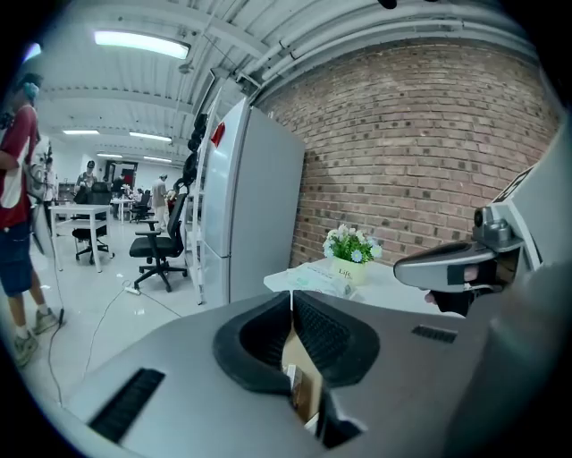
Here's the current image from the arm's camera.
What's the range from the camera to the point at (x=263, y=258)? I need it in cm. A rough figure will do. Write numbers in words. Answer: Eighty-three centimetres.
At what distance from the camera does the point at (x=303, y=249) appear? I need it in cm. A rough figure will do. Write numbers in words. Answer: One hundred four centimetres.
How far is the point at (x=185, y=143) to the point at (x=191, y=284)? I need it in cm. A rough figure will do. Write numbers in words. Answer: Three hundred eighty-eight centimetres.
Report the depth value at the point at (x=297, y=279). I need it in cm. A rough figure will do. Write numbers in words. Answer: Thirty-five centimetres.
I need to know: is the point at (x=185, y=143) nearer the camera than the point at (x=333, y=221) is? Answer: No.
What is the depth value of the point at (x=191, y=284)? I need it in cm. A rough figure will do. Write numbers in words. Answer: One hundred twenty-eight centimetres.
